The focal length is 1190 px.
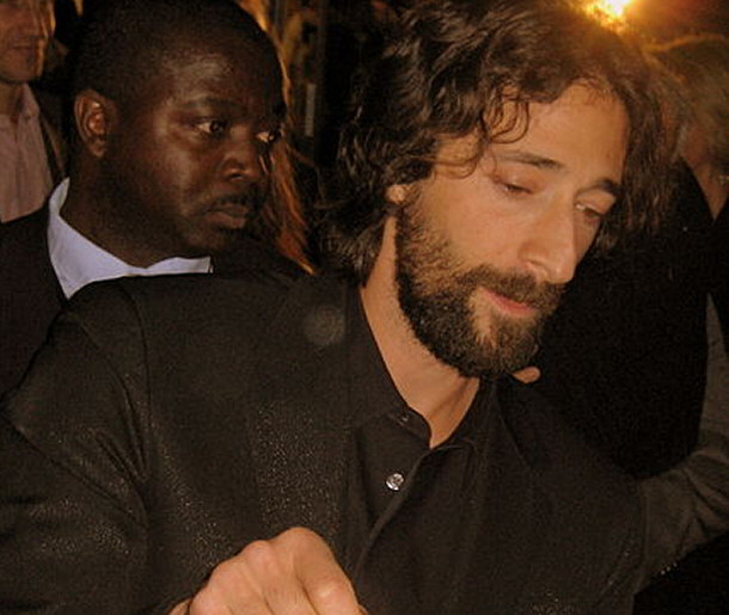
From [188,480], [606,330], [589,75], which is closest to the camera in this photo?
[188,480]

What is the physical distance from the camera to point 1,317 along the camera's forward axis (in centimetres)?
228

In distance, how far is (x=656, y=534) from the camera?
2.64 metres

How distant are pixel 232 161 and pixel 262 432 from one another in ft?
2.98

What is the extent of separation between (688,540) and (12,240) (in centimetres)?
162

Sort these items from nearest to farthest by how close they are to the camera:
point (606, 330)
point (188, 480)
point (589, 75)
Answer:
point (188, 480) < point (589, 75) < point (606, 330)

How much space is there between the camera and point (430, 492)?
6.71 feet

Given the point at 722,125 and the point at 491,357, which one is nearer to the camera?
the point at 491,357

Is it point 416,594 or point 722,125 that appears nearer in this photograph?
point 416,594

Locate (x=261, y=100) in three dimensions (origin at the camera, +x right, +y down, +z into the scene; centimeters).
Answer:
(-23, -46, 265)

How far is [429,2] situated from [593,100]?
19.2 inches

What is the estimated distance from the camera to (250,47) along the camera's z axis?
2684mm

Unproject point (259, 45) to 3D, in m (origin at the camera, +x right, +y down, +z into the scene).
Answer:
(-0.24, -0.60, 2.70)

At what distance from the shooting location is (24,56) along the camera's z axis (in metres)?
3.36

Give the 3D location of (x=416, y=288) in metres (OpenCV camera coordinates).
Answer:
(0.09, -0.03, 2.10)

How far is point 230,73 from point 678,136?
1.05m

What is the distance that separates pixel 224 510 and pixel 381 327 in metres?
0.49

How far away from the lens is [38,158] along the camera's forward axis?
3498 millimetres

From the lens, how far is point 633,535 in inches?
85.4

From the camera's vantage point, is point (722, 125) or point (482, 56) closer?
point (482, 56)

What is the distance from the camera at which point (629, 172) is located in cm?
248

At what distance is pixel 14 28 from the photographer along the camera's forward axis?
3.32 meters

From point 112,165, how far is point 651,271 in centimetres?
123
